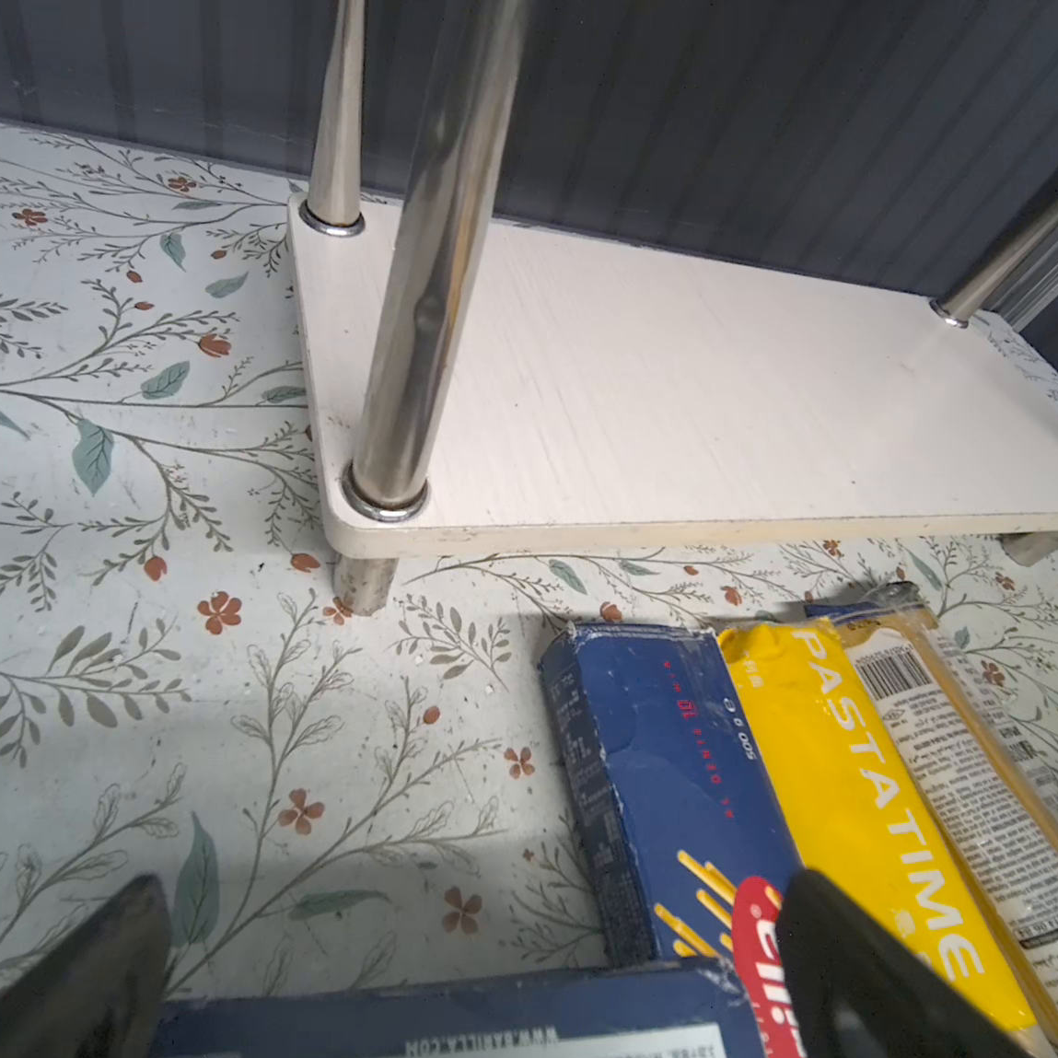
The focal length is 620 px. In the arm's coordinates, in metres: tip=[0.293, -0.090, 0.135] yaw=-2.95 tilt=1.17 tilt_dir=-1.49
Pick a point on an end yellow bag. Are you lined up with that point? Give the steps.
End yellow bag: at (869, 838)
Going straight down, the gripper lands at: (364, 1003)
Gap right in the image ≈ 0.184 m
Gap up in the image ≈ 0.050 m
Image right, in the arm's axes = (cos(yaw), sin(yaw)) = (cos(-2.95), sin(-2.95)) = (-0.982, -0.190)
Image up, in the arm's axes = (-sin(yaw), cos(yaw)) = (0.190, -0.982)
Move = gap right · image right + gap up · image up = 0.184 · (-0.982, -0.190) + 0.050 · (0.190, -0.982) = (-0.171, -0.084) m
Goal = tip + move = (0.293, -0.090) + (-0.171, -0.084) = (0.122, -0.174) m
Distance to move = √((-0.171)² + (-0.084)²) = 0.191 m
Lined up (within 0.02 m)? 0.191 ≥ 0.02, so no
